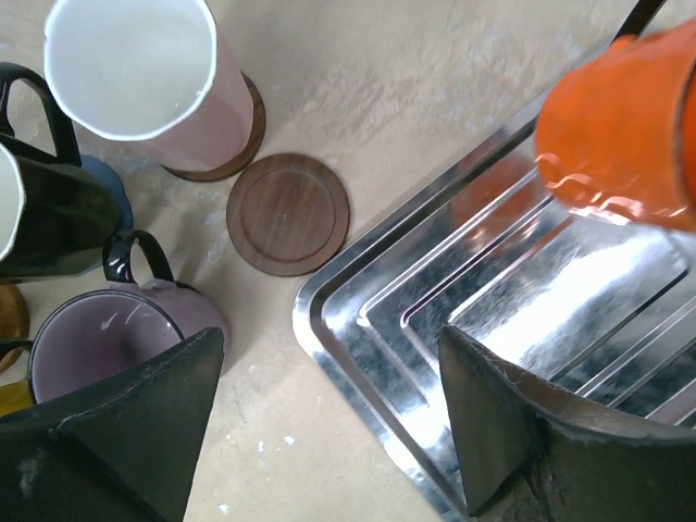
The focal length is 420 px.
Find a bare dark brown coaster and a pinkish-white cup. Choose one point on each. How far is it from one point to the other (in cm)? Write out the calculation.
Bare dark brown coaster: at (288, 212), depth ≈ 30.8 cm
Pinkish-white cup: at (141, 76), depth ≈ 25.3 cm
Gap across the image ≈ 11.1 cm
Depth gap = 30.8 - 25.3 = 5.5 cm
Straight-line distance = √(gap across the image² + depth gap²) = √(11.1² + 5.5²) = 12.4 cm
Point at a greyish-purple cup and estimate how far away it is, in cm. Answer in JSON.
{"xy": [109, 337], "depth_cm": 28.2}
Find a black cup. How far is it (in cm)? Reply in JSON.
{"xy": [44, 207], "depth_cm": 21.3}
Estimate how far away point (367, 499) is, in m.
0.32
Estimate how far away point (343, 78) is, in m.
0.31
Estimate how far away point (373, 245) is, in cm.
30.4
